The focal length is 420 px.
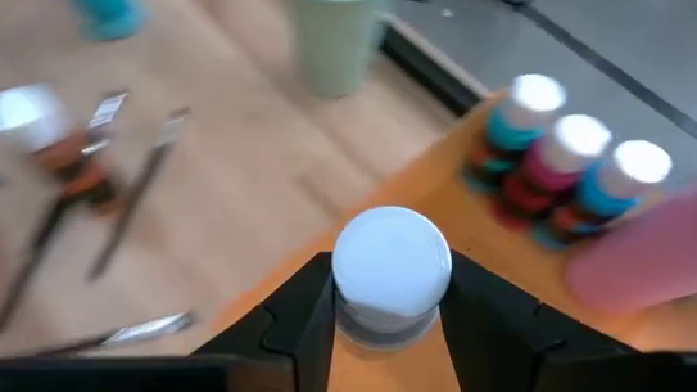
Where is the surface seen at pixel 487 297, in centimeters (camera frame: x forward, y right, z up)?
(7.7, 2.6, -1.9)

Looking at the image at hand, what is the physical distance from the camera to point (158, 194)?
302 mm

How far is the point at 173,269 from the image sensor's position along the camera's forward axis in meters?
0.279

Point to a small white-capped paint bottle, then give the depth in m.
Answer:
(392, 275), 0.093 m

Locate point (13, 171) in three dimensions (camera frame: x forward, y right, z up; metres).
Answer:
(0.302, -0.242, 0.018)

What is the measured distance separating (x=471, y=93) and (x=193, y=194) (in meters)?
0.232

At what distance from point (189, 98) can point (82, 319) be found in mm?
180

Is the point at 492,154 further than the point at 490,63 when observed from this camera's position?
No

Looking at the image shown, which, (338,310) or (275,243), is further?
(275,243)

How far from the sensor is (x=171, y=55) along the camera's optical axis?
1.185 ft

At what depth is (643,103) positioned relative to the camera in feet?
4.556

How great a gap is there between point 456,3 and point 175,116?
1.518 m

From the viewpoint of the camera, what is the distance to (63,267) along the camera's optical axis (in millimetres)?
274

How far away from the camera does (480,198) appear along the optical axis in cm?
31.7

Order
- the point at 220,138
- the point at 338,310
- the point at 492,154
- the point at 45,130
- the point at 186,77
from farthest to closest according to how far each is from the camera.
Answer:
the point at 186,77 → the point at 220,138 → the point at 492,154 → the point at 45,130 → the point at 338,310

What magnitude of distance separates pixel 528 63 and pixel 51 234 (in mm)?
1511

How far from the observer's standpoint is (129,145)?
1.043 feet

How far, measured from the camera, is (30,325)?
0.256m
